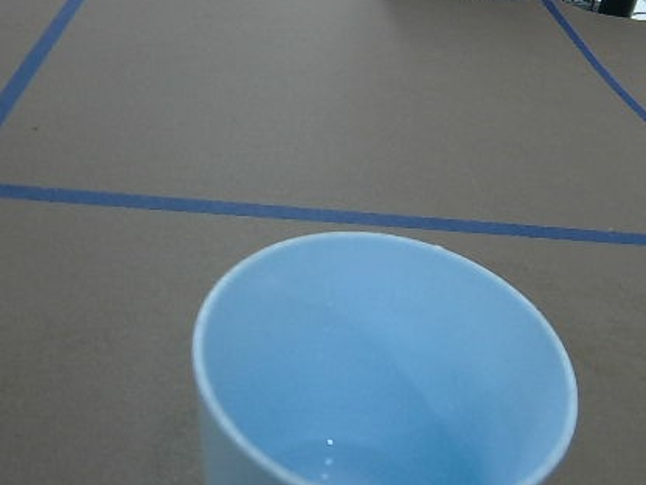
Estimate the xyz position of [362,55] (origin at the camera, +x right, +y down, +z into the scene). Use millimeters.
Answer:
(28, -133, 506)

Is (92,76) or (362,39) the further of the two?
(362,39)

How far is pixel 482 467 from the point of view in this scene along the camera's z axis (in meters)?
0.170

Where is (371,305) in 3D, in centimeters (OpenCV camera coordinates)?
(1.2, 1.6, 17.8)

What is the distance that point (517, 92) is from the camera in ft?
1.619

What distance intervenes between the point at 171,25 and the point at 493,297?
39.5 centimetres

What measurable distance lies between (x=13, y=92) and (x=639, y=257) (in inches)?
13.07

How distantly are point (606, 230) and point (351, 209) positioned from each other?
133mm

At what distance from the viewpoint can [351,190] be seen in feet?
1.166

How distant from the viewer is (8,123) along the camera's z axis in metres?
0.360

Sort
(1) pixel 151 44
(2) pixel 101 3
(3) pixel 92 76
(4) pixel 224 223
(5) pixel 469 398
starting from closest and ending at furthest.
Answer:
(5) pixel 469 398, (4) pixel 224 223, (3) pixel 92 76, (1) pixel 151 44, (2) pixel 101 3

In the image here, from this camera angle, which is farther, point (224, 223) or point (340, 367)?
point (224, 223)

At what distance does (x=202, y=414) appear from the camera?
126 mm

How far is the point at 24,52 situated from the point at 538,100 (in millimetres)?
327

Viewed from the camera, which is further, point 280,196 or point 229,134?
point 229,134

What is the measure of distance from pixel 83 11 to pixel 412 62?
227 millimetres

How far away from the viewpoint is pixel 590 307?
0.305m

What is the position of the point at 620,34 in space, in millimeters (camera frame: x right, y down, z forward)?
(276, -192, 645)

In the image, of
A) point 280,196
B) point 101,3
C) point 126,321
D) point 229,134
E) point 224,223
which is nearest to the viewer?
point 126,321

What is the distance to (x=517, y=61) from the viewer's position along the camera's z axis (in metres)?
0.544

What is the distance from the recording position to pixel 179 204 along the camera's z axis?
0.325 m

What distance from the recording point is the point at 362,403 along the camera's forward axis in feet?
0.636

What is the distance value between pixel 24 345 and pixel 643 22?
66.6 centimetres
